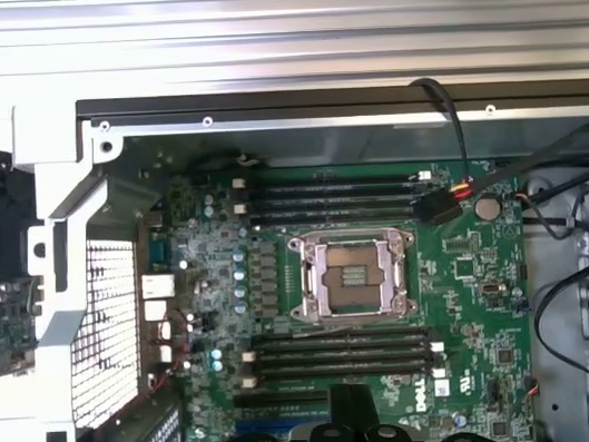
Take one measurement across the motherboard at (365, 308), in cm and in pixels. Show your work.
Real span ≈ 27.8 cm
Endpoints: (184, 314), (526, 304)
Apparent span = √((526 − 184)² + (314 − 304)²) = 342 px
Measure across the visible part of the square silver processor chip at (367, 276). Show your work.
Real span ≈ 8.3 cm
Endpoints: (302, 278), (404, 275)
Apparent span = √((404 − 302)² + (278 − 275)²) = 102 px
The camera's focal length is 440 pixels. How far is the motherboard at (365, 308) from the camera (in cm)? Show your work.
Depth = focal length × real span / apparent span = 440 × 27.8 / 342 = 35.8 cm
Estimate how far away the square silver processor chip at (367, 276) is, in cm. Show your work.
Depth = focal length × real span / apparent span = 440 × 8.3 / 102 = 35.8 cm
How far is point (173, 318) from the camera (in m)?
0.353
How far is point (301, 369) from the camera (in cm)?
35.5
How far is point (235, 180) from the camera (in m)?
0.345
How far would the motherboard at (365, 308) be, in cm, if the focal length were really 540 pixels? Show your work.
Depth = focal length × real span / apparent span = 540 × 27.8 / 342 = 43.9 cm
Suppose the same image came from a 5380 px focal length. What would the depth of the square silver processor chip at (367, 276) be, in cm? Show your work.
Depth = focal length × real span / apparent span = 5380 × 8.3 / 102 = 437.8 cm
